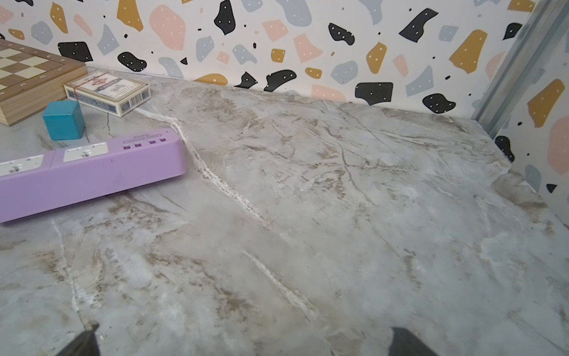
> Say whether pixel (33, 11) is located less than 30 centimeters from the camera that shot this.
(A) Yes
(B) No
(B)
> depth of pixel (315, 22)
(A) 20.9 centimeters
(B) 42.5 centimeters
(B)
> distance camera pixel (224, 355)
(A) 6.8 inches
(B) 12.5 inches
(A)
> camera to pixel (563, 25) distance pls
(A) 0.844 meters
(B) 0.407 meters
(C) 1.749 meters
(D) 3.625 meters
(B)
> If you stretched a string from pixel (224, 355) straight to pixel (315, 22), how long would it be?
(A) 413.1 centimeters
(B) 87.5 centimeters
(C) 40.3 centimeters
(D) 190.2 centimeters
(C)
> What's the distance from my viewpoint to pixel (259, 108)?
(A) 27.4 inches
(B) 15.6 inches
(B)
